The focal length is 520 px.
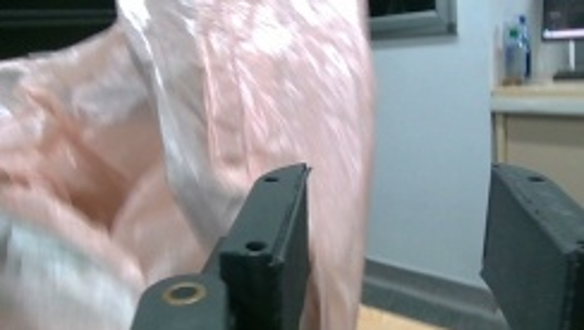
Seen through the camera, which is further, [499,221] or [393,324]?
[393,324]

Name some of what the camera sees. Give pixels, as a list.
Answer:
- bag [209,75]

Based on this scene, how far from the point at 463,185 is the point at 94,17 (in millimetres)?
1175

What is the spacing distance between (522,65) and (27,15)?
1.335m

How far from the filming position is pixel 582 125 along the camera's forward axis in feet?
4.374

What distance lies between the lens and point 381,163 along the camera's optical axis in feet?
6.007

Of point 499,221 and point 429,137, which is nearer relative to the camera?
point 499,221

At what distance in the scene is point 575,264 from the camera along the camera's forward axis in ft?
0.220

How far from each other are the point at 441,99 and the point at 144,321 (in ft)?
5.347

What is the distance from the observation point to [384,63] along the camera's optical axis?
1715 millimetres

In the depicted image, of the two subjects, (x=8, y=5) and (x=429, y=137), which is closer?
(x=8, y=5)

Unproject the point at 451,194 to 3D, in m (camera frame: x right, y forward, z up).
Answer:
(0.526, 1.666, -0.099)

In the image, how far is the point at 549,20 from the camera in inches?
66.91

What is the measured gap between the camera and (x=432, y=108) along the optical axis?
163.3cm

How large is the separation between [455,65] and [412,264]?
73.8 centimetres

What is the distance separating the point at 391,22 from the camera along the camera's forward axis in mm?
1645

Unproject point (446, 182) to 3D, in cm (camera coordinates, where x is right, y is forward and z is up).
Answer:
(50.9, 166.5, -5.9)

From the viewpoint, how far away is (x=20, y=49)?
53.28 inches
